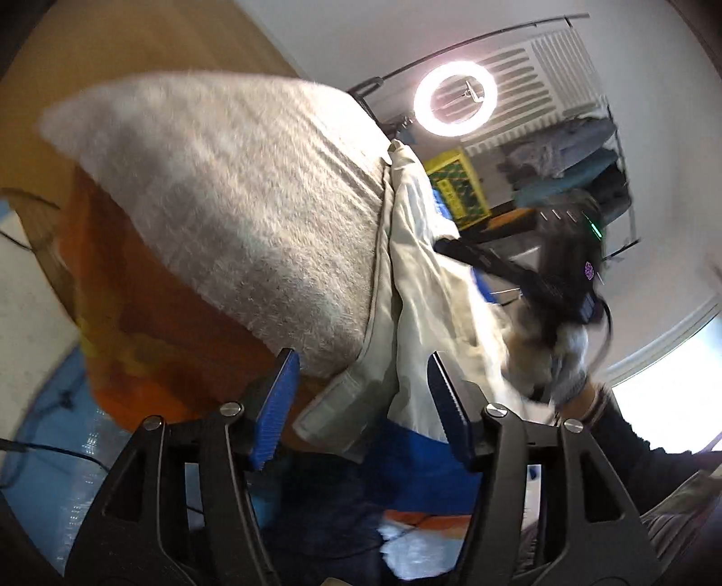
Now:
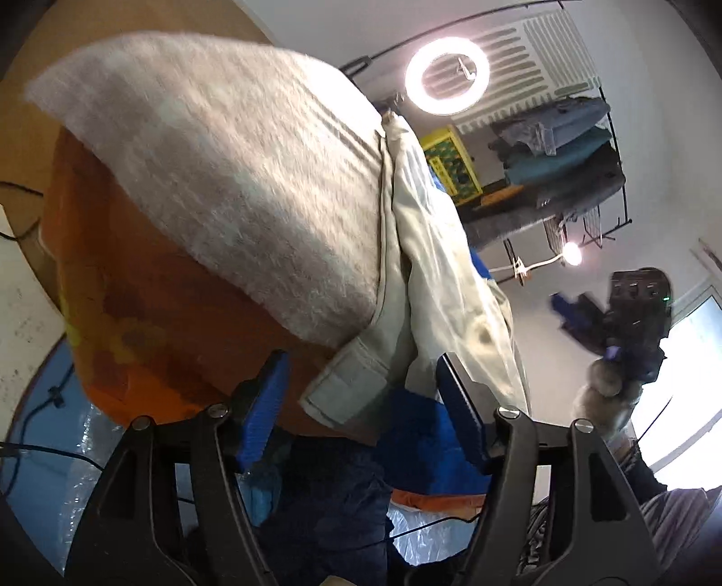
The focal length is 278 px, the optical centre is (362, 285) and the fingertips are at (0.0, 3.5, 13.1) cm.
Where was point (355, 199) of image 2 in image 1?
[352, 239]
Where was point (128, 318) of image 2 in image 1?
[141, 336]
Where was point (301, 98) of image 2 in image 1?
[305, 135]
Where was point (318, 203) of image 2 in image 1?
[314, 248]
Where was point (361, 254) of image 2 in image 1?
[352, 296]
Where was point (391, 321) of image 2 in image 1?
[376, 358]
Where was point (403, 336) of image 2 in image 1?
[388, 373]
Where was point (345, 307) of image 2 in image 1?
[333, 345]
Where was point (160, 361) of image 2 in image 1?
[168, 374]
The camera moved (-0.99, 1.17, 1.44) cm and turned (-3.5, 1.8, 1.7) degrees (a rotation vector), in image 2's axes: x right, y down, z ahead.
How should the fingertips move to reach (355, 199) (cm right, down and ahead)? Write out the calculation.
Match in image 1: (352, 239)
Lens distortion: too large to triangulate
Depth by eye ~ 16.1 cm
Right of the camera ~ -0.4 cm
Down from the camera ~ -5.2 cm
Offset = (right, down, depth) - fingertips = (-0.4, -5.2, 16.1) - (0.0, 3.5, 13.1) = (-0.4, -8.7, 3.0) cm
Between the fingers? no
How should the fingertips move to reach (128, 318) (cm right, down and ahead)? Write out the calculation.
Match in image 1: (141, 336)
Lens distortion: too large to triangulate
Depth by eye ~ 15.7 cm
Right of the camera ~ -18.1 cm
Down from the camera ~ 2.6 cm
Offset = (right, down, depth) - fingertips = (-18.1, 2.6, 15.7) - (0.0, 3.5, 13.1) = (-18.1, -0.9, 2.6) cm
Between the fingers? no
